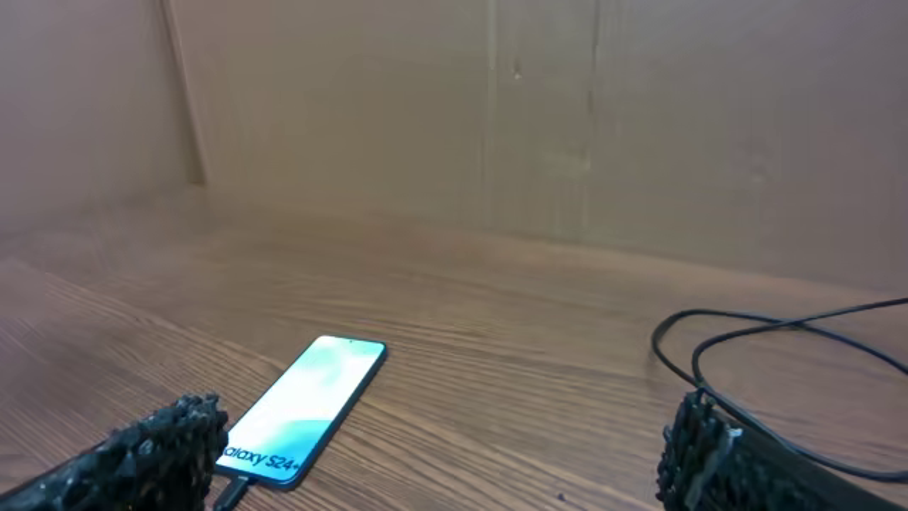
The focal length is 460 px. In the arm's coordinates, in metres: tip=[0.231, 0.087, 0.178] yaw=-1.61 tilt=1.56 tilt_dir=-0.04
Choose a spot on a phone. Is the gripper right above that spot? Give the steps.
Phone: at (281, 433)
Going straight down, the gripper lands: below the image
Offset right in the image ≈ -0.132 m
Offset up in the image ≈ 0.178 m
Image right, in the arm's axes = (cos(yaw), sin(yaw)) = (cos(-1.61), sin(-1.61)) = (-0.039, -0.999)
Image up, in the arm's axes = (-sin(yaw), cos(yaw)) = (0.999, -0.039)
Move = offset right × image right + offset up × image up = -0.132 × (-0.039, -0.999) + 0.178 × (0.999, -0.039) = (0.183, 0.125) m
Goal = tip + move = (0.231, 0.087) + (0.183, 0.125) = (0.414, 0.212) m
Length of the move = √(0.183² + 0.125²) = 0.222 m
Lined up (within 0.02 m)? 0.222 ≥ 0.02, so no
